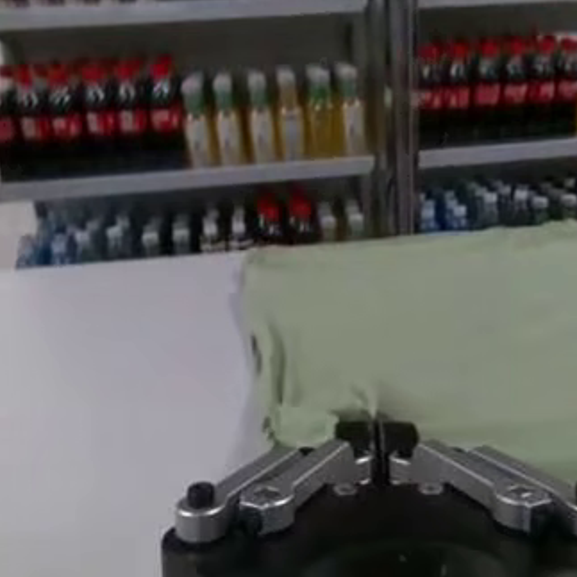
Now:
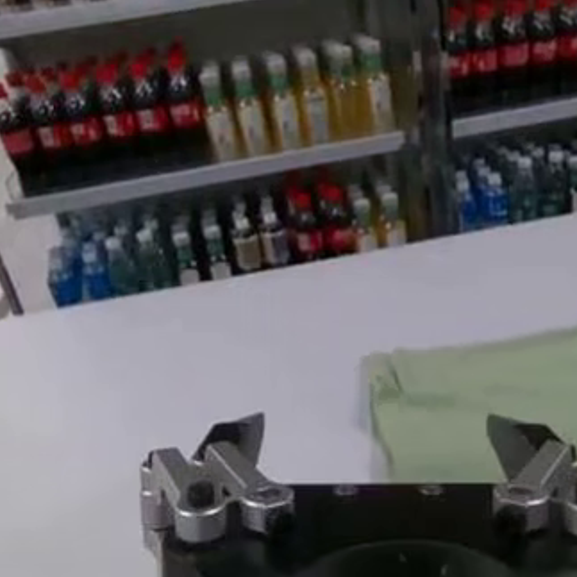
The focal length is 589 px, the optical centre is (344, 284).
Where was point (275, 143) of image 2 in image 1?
[250, 156]
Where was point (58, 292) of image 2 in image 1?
hidden
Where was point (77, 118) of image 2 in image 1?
[60, 112]
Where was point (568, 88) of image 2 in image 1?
[536, 131]
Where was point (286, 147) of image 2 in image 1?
[260, 160]
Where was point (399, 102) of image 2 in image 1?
[372, 128]
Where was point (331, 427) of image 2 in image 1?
[203, 388]
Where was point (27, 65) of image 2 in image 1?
[22, 60]
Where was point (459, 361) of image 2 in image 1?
[338, 345]
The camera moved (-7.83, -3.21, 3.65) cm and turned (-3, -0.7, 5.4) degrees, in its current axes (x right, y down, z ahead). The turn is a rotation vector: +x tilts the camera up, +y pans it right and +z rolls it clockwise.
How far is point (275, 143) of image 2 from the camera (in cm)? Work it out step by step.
Match in image 1: (250, 156)
Lens distortion: small
Corrected for the turn = (250, 156) rotated by (3, 0.7, -5.4) degrees = (243, 133)
Shift in x = 243 − 275 = -32 px
Pixels from centre = 243 − 344 = -101 px
Depth = (focal length × move right − pixels from centre × move ahead) / shift = (589 × (-7.83) − (-101) × 3.65) / (-32) = (-4611.87 − (-368.65)) / (-32) = -4243.22 / (-32) = 132.6 cm
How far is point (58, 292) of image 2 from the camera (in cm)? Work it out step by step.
Match in image 1: hidden, so can't triangulate
Depth by eye ≈ 132.5 cm
